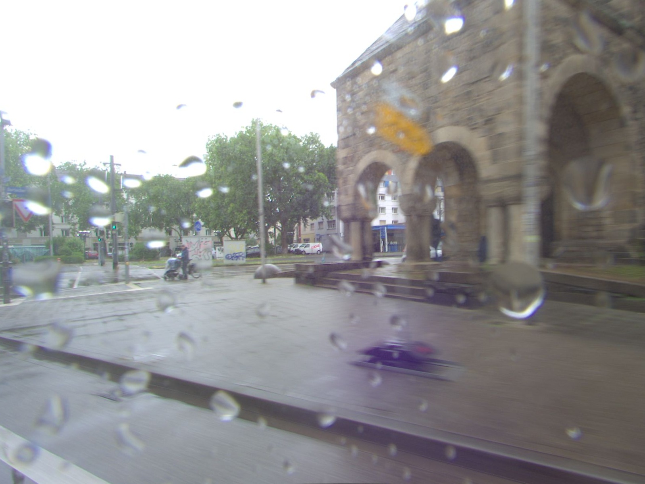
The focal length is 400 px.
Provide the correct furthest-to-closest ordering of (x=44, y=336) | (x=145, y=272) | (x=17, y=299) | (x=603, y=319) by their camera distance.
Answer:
(x=145, y=272) > (x=17, y=299) > (x=44, y=336) > (x=603, y=319)

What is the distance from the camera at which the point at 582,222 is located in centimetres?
1193

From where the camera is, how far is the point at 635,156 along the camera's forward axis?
10828 millimetres

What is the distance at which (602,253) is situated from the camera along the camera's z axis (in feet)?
37.2

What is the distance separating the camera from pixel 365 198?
13.4 metres

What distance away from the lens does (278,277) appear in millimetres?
16948

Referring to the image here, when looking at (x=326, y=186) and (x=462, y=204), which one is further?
(x=326, y=186)

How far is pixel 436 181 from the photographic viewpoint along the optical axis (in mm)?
11195

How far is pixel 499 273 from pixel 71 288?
55.3ft

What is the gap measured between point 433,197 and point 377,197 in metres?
2.79

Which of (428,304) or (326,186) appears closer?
(428,304)

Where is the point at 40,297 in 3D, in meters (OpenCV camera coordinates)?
(-9.70, 1.84, 14.19)

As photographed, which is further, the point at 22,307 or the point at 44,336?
the point at 22,307

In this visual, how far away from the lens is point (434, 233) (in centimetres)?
1223

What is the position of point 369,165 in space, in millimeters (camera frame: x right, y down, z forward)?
(1492, -2318, 12421)

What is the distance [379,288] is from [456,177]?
326 inches

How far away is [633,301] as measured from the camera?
6257 mm

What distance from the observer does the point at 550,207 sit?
44.9ft

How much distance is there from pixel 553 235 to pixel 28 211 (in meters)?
17.9

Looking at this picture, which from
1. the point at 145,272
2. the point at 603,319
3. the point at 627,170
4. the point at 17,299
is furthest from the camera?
the point at 145,272

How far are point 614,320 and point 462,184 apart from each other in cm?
1061

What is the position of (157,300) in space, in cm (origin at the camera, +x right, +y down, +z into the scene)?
(-433, 149, 1068)

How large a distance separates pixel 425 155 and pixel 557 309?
14.0ft
